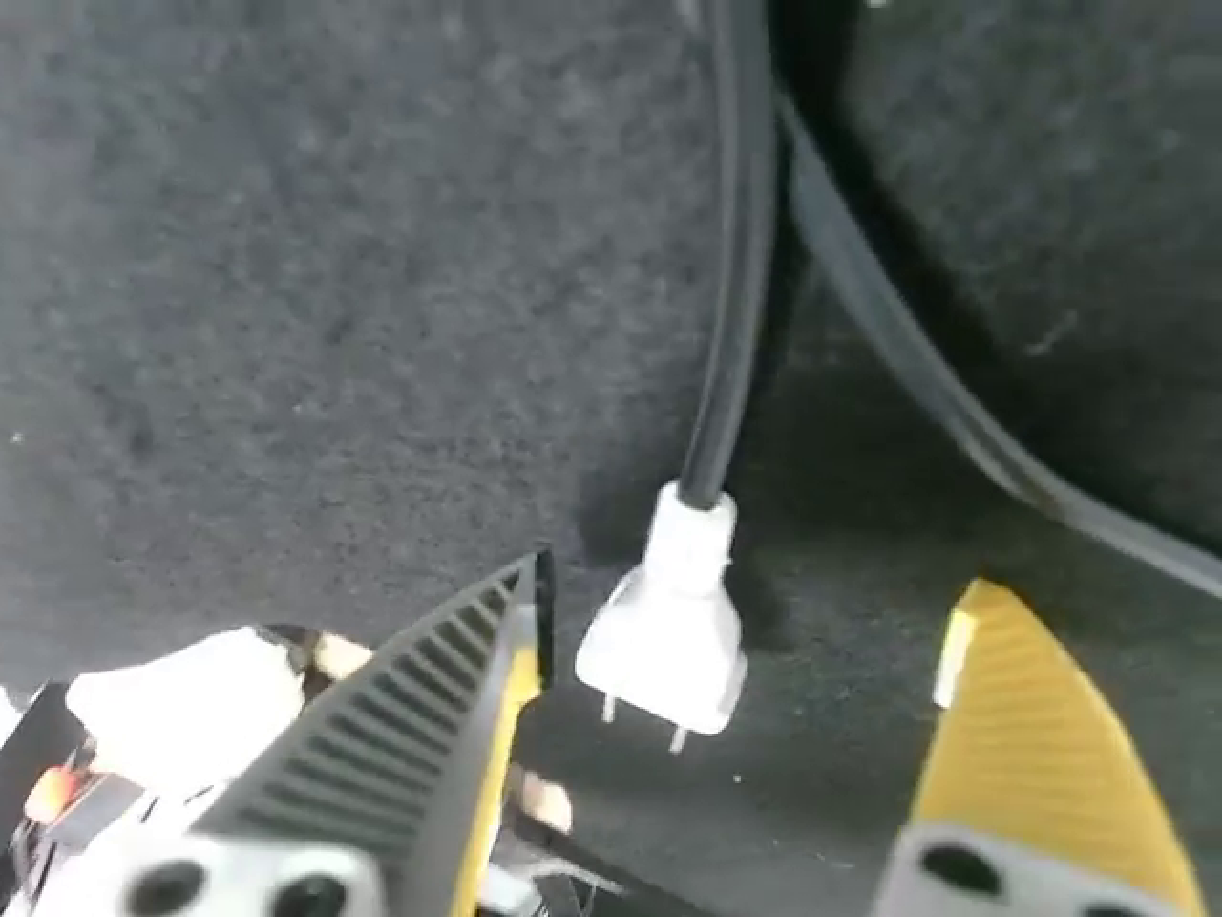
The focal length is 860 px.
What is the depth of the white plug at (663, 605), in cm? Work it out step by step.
Physical span: about 1.9 cm
Edge pixels: (620, 586), (740, 641)
Apparent span = sqrt((740 - 620)^2 + (641 - 586)^2) = 132 px
Distance from the camera = focal length * physical span / apparent span = 860 * 1.9 / 132 = 12.4 cm
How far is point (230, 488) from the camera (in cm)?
14.6
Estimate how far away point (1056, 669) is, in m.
0.094
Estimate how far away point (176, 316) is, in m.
0.118
